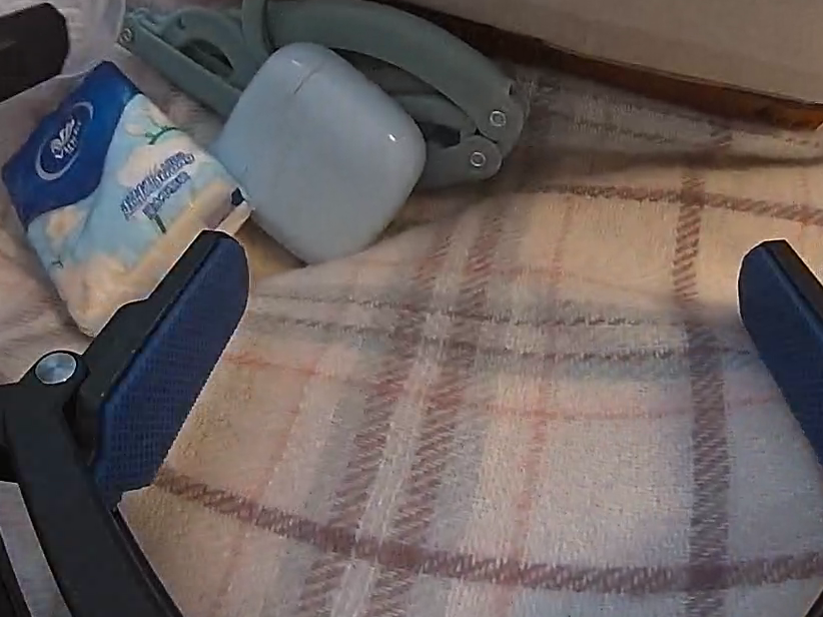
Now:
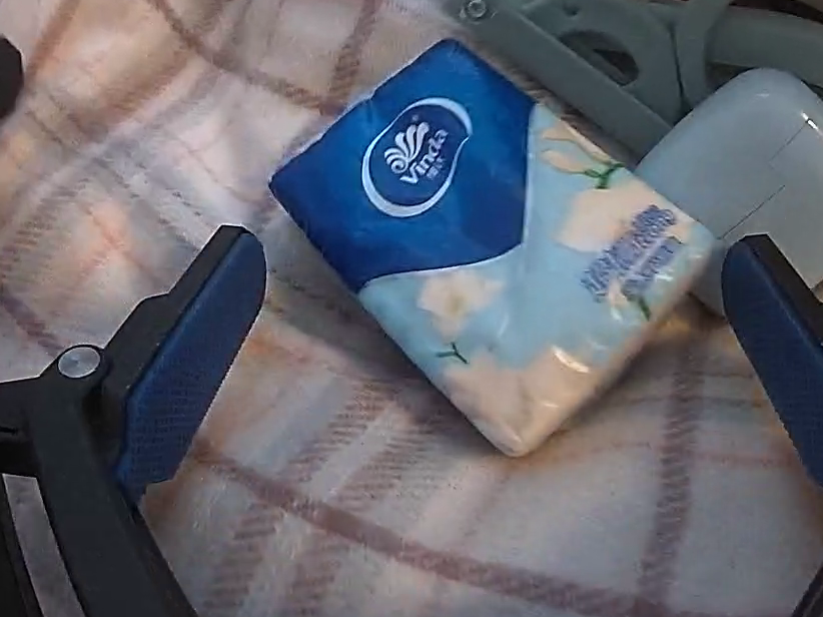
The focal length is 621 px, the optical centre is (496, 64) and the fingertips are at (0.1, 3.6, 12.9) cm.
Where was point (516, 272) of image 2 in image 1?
[91, 205]
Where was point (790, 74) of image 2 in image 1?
[320, 45]
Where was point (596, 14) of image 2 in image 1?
[198, 25]
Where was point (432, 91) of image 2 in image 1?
[82, 97]
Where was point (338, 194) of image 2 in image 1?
[24, 172]
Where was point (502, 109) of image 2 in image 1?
[113, 102]
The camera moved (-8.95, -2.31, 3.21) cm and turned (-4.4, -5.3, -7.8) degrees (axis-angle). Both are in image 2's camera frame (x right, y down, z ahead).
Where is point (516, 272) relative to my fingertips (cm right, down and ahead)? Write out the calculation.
Same point in image 1: (91, 205)
Lens distortion: too large to triangulate
Estimated depth ≈ 9.8 cm
Right of the camera = (x - centre x) · depth / focal length = (516 - 496) · 9.8 / 621 = 0.3 cm
Down from the camera = (y - centre y) · depth / focal length = (272 - 64) · 9.8 / 621 = 3.3 cm
From the fingertips = (right, down, depth) - fingertips = (0.3, 3.3, 9.8) - (0.1, 3.6, 12.9) = (0.2, -0.3, -3.1) cm
Between the fingers? maybe
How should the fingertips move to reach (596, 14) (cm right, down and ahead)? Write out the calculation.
Same point in image 1: (198, 25)
Lens distortion: too large to triangulate
Estimated depth ≈ 13.6 cm
Right of the camera = (x - centre x) · depth / focal length = (596 - 496) · 13.6 / 621 = 2.2 cm
Down from the camera = (y - centre y) · depth / focal length = (14 - 64) · 13.6 / 621 = -1.1 cm
From the fingertips = (right, down, depth) - fingertips = (2.2, -1.1, 13.6) - (0.1, 3.6, 12.9) = (2.1, -4.7, 0.7) cm
Between the fingers? no
